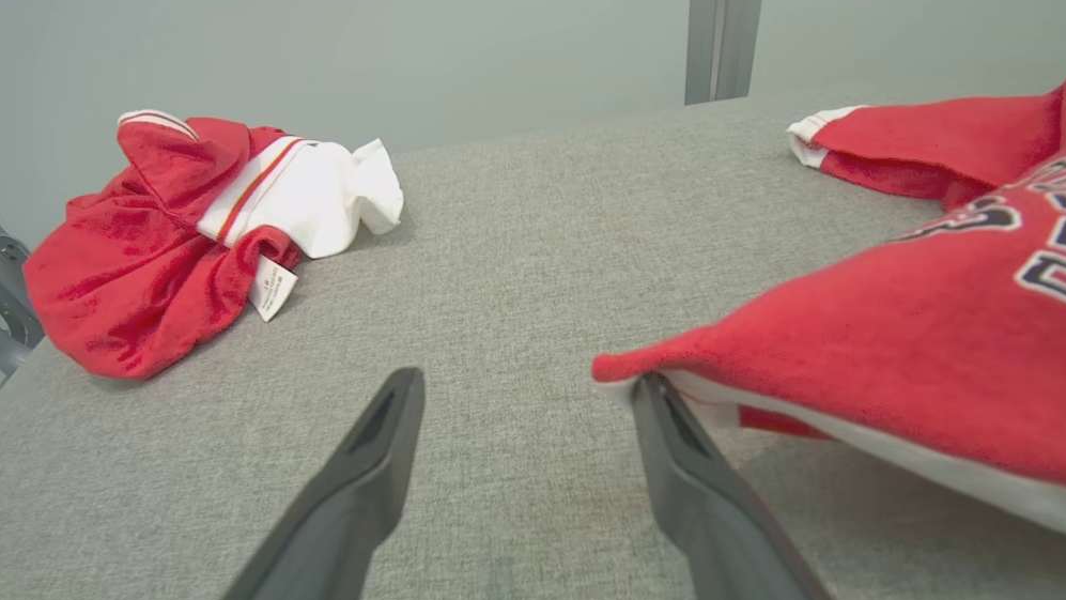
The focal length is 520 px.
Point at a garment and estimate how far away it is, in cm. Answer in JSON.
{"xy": [234, 197], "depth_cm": 26.8}
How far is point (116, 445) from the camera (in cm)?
21.0
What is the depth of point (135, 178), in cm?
26.9
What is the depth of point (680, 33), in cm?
59.3
